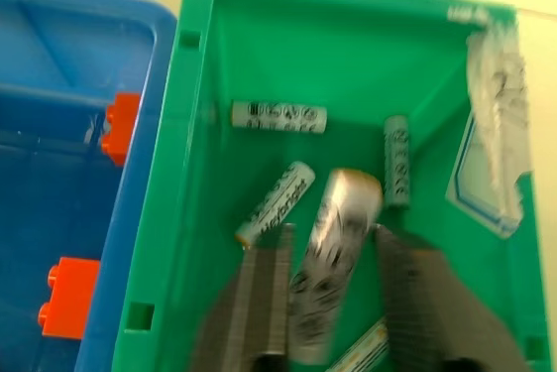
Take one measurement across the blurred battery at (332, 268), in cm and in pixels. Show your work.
True size ~ 1.4 cm
Endpoints: (303, 258), (352, 275)
Size in pixels = sqrt((352 - 303)**2 + (275 - 258)**2) = 52 px
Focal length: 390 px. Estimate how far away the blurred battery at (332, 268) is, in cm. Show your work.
Depth = focal length * true size / size in pixels = 390 * 1.4 / 52 = 10.5 cm
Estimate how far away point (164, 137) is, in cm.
11.3
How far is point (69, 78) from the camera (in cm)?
18.8
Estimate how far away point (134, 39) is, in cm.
15.4
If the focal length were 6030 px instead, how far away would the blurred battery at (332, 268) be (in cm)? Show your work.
Depth = focal length * true size / size in pixels = 6030 * 1.4 / 52 = 162.3 cm
